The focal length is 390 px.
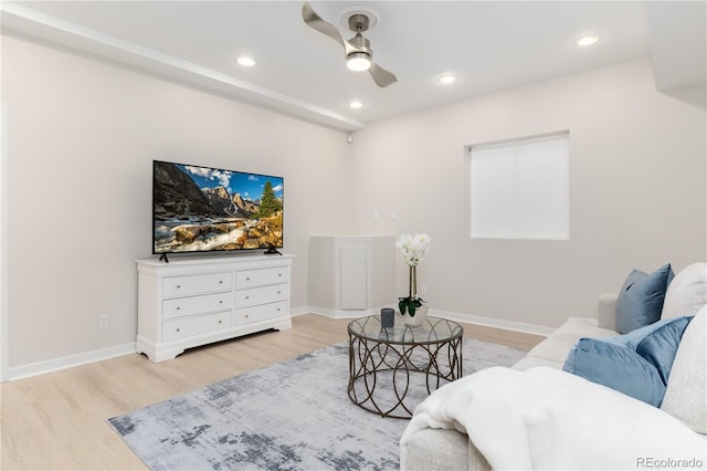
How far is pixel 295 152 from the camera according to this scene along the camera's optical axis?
494 cm

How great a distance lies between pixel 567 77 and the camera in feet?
12.7

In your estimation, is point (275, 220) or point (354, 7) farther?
point (275, 220)

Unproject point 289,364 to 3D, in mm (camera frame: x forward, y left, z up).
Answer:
(3137, 513, -1040)

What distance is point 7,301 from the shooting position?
2.82m

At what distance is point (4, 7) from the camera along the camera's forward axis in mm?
2631

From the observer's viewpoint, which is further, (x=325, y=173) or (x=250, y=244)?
(x=325, y=173)

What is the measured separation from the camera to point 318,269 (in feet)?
16.6

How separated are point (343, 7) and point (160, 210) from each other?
7.36 ft

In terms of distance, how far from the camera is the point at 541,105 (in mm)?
4039

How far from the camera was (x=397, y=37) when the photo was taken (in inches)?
122

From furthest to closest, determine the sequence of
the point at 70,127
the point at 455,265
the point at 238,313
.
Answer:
the point at 455,265 > the point at 238,313 > the point at 70,127

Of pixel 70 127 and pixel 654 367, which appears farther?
pixel 70 127

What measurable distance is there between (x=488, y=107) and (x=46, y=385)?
477cm

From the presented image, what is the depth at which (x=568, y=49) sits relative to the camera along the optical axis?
10.8 feet

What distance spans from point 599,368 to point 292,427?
1680 mm

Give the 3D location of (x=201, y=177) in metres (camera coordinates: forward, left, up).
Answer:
(3.70, 1.45, 0.55)

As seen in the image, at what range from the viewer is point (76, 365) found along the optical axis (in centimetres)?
313

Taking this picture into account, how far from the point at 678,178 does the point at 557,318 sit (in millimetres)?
1645

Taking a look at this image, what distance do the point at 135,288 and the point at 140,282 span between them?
0.10 meters

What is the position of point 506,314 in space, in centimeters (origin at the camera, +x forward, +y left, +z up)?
(430, -170, -88)

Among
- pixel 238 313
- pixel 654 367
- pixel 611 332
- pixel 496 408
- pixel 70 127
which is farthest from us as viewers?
pixel 238 313

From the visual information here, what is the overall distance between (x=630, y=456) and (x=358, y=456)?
4.62ft
